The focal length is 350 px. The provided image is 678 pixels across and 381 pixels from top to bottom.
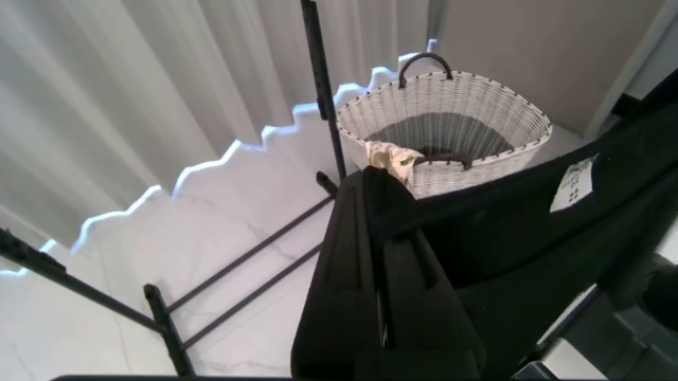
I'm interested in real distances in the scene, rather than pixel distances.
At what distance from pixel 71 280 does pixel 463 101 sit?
107.0 cm

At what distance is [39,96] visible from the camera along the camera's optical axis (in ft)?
3.196

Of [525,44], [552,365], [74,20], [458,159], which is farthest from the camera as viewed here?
[525,44]

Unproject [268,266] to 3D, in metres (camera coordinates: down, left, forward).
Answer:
(0.251, 0.234, 1.168)

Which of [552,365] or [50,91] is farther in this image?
[50,91]

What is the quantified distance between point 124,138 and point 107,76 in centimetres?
20.8

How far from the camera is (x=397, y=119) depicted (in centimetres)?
104.9

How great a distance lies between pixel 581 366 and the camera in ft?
1.483

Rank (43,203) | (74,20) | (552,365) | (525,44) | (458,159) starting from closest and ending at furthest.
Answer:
(552,365)
(458,159)
(74,20)
(43,203)
(525,44)

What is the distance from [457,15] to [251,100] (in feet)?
3.269

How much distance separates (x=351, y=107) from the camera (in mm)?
951

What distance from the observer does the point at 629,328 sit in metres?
0.475

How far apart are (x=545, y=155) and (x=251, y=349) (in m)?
1.253

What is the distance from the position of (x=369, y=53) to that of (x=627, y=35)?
948mm

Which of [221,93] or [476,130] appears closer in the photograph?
[476,130]

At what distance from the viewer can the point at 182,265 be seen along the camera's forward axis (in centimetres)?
120.8

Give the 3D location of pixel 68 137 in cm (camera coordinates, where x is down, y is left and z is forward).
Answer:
(-17.7, 85.7, 107.7)

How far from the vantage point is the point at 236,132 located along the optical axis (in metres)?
1.463

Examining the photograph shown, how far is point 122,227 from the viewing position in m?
1.322

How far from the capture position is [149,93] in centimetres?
116.3

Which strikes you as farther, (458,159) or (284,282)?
(284,282)

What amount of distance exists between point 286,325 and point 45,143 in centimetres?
93.5

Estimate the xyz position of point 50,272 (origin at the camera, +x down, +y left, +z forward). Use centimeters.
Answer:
(16.0, 57.5, 67.7)
